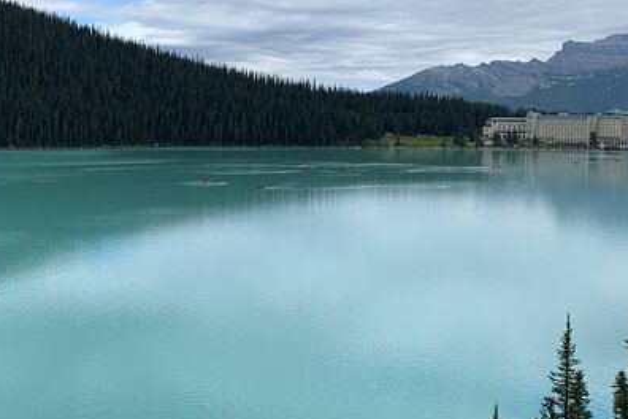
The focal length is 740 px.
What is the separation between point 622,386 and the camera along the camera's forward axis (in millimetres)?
21266

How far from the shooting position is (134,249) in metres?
58.8

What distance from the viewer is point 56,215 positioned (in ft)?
251

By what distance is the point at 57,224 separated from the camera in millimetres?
70143

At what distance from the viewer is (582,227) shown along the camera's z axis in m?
80.9

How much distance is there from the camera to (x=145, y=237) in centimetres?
6490

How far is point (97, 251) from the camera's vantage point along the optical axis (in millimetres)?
57335

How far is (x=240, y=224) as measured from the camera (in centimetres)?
7546

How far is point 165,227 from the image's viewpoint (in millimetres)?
71164
